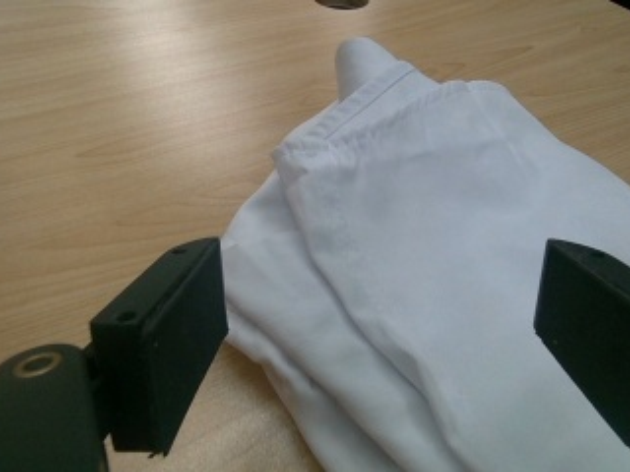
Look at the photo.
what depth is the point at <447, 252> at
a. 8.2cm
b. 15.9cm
b

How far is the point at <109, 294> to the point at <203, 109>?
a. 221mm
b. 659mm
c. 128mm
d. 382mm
c

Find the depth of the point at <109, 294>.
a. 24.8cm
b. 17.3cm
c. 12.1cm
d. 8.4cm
b

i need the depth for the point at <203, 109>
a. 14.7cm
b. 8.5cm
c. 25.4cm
c

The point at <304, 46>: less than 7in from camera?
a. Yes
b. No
b

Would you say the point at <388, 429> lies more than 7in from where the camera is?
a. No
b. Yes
a

